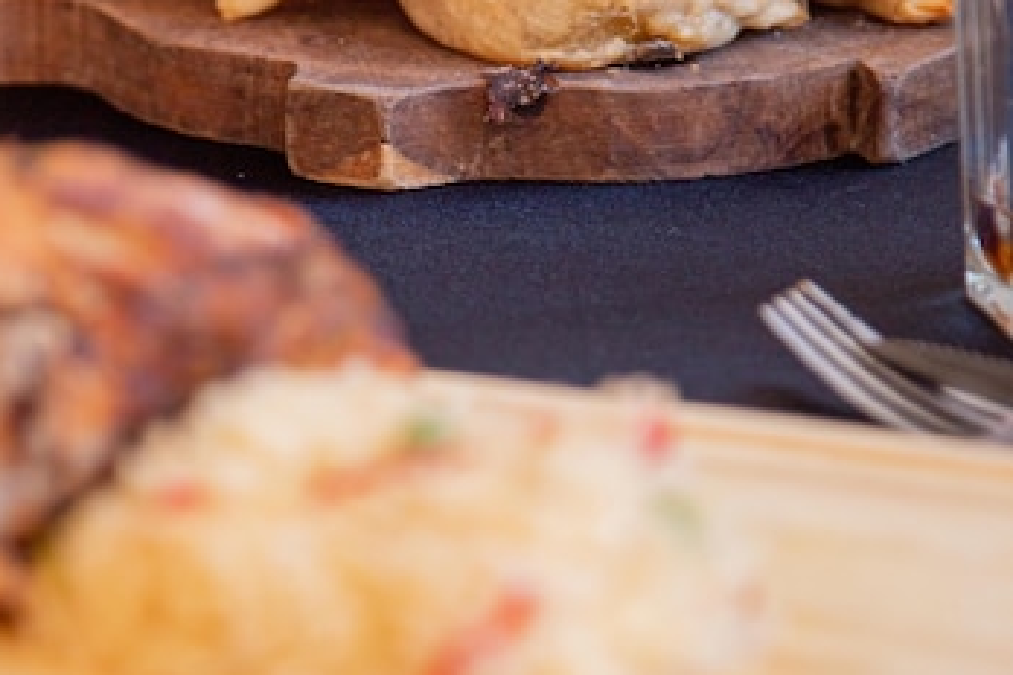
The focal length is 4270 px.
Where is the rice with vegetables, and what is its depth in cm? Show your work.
Position in the image: (403, 562)
Opposite edges: (42, 557), (752, 574)
Size in the image = √((752 − 42)² + (574 − 557)²) = 710 px
Physical size ≈ 13.4 cm
Distance = focal length × physical size / size in the image = 4270 × 13.4 / 710 = 80.6 cm
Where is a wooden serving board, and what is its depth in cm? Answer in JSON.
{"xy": [414, 88], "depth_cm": 113.6}
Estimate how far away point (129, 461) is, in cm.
82.7
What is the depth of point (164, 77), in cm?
118.5
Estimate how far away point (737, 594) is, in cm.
82.3
